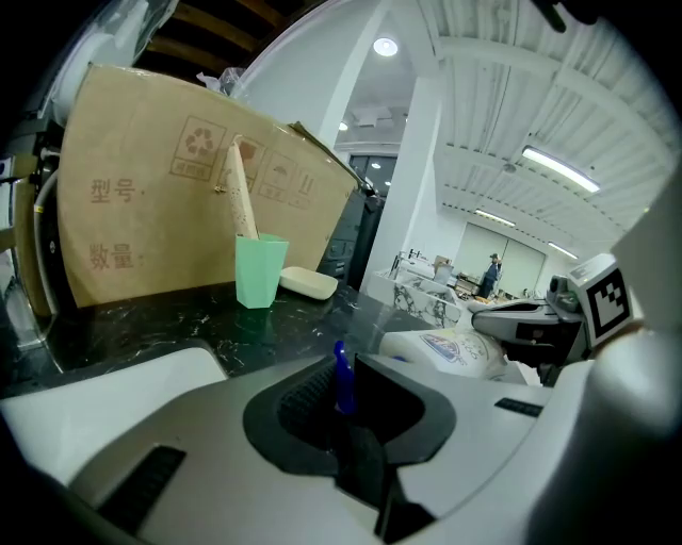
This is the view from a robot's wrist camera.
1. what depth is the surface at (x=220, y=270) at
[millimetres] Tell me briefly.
Measured from the camera, the surface at (x=220, y=270) is 219 mm away.
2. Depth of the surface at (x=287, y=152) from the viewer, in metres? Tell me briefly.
Measured from the camera, the surface at (x=287, y=152) is 0.203 m away.
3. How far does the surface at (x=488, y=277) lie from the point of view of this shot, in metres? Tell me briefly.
In camera coordinates, the surface at (x=488, y=277) has a depth of 3.770 m.
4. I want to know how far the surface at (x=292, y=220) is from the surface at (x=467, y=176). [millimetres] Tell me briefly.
The Euclidean distance from the surface at (x=292, y=220) to the surface at (x=467, y=176) measures 4018 mm.
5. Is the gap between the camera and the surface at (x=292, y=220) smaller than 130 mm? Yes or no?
no
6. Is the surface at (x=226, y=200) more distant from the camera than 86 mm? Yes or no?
yes
